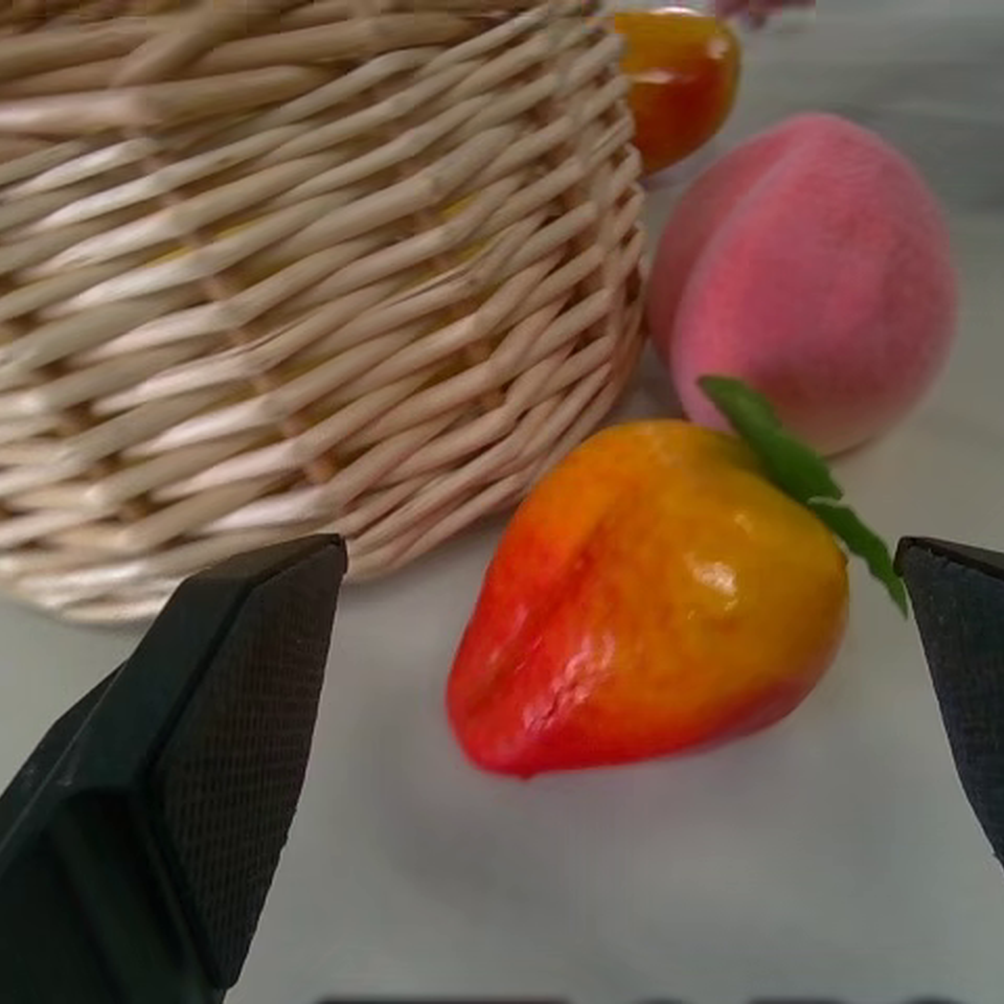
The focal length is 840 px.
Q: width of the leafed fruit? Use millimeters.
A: ~64mm
